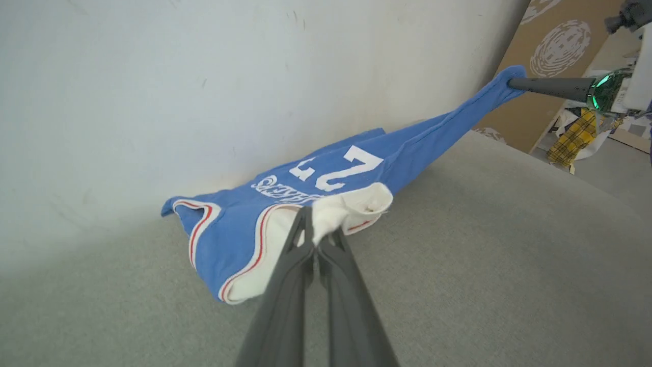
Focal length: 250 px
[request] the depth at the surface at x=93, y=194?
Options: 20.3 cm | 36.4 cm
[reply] 36.4 cm
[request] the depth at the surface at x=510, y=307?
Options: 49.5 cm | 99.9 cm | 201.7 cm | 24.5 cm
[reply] 24.5 cm
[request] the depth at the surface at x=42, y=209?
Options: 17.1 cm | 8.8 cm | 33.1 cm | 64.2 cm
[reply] 33.1 cm
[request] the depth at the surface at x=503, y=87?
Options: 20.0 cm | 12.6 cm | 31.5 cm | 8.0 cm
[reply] 31.5 cm
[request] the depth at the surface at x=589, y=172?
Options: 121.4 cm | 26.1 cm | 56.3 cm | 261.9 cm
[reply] 121.4 cm
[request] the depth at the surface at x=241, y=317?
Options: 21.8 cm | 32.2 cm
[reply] 21.8 cm
